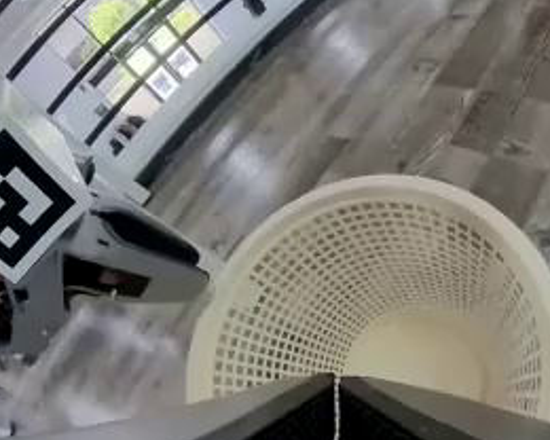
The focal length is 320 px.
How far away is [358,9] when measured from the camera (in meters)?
1.003

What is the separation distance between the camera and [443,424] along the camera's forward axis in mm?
65

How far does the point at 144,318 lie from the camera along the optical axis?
77.0cm

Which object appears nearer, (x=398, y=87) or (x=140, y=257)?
(x=140, y=257)

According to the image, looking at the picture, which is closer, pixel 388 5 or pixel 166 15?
pixel 388 5

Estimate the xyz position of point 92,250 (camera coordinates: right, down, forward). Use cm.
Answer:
(-11.1, 1.8, 18.6)

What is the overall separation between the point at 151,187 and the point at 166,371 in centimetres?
70.0

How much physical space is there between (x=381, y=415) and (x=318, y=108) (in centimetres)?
80.0

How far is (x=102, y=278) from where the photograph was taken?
0.204 m

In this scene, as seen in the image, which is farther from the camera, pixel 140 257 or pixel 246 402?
pixel 140 257

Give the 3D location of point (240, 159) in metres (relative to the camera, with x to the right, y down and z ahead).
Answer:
(-0.099, -0.166, 0.883)

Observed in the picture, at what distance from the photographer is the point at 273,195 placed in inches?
28.20

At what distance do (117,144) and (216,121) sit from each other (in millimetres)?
410

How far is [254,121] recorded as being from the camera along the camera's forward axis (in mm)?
951

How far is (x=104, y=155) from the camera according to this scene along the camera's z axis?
117.1 cm

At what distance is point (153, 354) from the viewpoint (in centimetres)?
68.7

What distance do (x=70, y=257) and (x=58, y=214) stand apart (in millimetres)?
46

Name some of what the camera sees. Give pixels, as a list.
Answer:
- wastebasket (386, 290)
